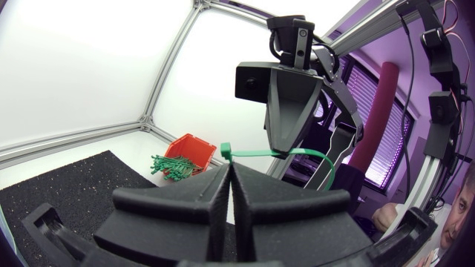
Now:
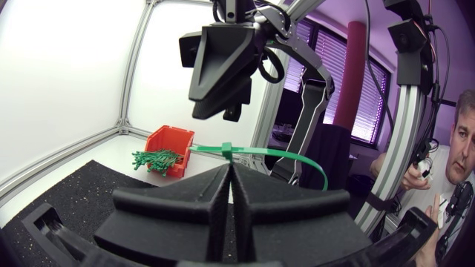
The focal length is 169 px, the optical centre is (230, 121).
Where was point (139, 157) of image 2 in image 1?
[158, 162]
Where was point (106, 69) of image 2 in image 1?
[141, 63]
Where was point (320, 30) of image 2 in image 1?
[355, 66]
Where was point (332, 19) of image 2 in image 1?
[367, 56]
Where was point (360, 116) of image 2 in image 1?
[376, 159]
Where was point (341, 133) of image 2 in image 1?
[356, 175]
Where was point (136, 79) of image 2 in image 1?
[169, 80]
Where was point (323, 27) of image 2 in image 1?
[359, 63]
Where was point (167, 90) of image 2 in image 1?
[198, 98]
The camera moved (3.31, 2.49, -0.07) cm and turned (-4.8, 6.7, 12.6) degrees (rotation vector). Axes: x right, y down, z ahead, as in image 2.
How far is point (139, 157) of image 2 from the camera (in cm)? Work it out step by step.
Same point in image 1: (158, 162)
Lens distortion: too large to triangulate
Depth ~ 42.4 cm
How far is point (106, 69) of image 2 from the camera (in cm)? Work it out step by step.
Same point in image 1: (141, 63)
Lens distortion: too large to triangulate
Depth ~ 56.3 cm
